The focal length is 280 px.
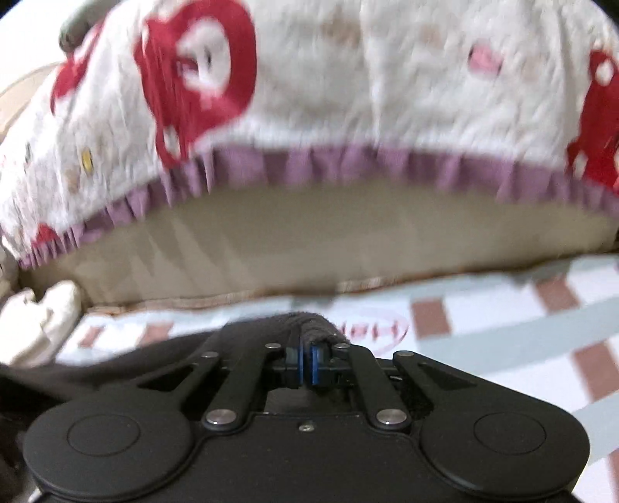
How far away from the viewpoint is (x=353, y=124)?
26.7cm

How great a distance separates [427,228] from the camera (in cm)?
32.8

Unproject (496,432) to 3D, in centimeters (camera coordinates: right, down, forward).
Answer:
(4.2, 3.6, 4.4)

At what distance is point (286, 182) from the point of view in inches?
12.48

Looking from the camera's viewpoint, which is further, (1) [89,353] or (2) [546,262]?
(1) [89,353]

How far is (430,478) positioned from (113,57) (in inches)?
20.17

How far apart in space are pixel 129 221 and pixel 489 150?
0.52 m

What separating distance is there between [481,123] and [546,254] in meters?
0.22

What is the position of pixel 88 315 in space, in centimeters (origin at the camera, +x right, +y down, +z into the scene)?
(-52.9, 11.7, 55.3)

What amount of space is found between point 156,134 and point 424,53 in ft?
1.09

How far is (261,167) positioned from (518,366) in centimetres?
35.3

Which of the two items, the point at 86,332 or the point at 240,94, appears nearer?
the point at 240,94

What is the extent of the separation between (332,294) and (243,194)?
179 mm

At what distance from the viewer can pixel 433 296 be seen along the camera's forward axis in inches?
13.29

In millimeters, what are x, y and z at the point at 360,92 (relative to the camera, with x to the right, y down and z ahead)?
(57, -176, 247)

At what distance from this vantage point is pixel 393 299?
0.35 metres

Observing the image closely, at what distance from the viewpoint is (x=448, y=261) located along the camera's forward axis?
1.134ft

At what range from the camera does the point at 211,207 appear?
1.247 ft

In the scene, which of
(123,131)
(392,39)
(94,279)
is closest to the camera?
(392,39)

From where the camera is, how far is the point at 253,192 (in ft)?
1.16

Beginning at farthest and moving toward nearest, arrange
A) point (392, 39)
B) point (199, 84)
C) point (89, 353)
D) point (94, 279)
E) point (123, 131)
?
point (94, 279)
point (89, 353)
point (123, 131)
point (199, 84)
point (392, 39)

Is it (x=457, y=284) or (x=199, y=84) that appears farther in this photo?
(x=457, y=284)

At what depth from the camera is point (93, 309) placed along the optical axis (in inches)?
22.34
